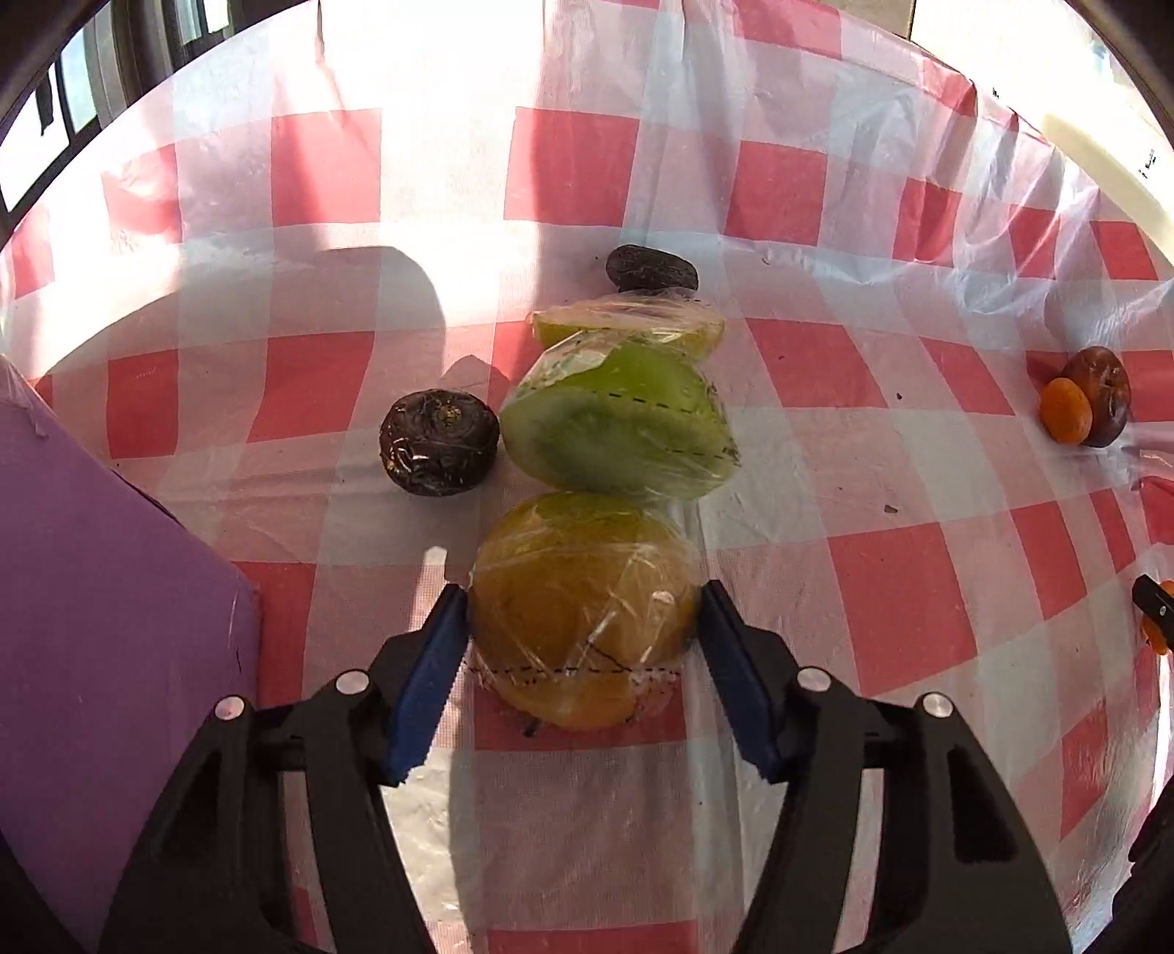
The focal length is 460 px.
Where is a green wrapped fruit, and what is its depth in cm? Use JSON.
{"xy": [624, 425], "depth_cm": 9.8}
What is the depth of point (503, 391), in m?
0.17
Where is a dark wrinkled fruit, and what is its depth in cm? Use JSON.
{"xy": [437, 439], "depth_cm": 12.6}
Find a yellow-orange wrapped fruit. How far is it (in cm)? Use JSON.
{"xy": [579, 609], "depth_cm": 9.3}
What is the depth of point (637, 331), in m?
0.12
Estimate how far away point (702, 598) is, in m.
0.11
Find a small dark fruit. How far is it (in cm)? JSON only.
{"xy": [650, 267], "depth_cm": 16.8}
